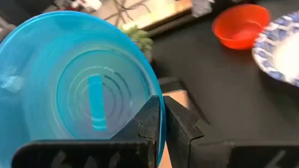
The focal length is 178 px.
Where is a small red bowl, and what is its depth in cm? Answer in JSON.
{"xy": [240, 24], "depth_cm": 47.1}
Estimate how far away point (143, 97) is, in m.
0.126
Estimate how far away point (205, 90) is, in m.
0.414
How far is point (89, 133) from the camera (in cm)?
13.8
